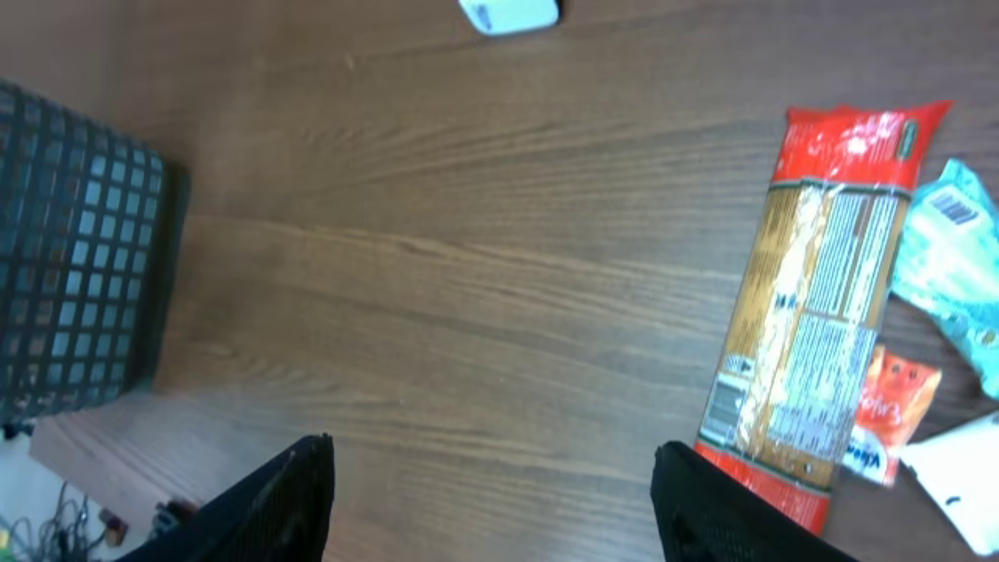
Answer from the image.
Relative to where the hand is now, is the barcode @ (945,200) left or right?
Right.
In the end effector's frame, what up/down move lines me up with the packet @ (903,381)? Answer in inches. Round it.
It's 4 in down in the gripper's frame.
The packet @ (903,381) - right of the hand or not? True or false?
true
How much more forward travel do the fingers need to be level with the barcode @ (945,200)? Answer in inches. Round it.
9 in along the approach axis.
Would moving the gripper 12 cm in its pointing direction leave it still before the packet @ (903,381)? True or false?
true
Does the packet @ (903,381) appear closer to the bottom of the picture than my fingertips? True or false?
False.
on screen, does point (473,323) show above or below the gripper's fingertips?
In the image, point (473,323) is above the gripper's fingertips.
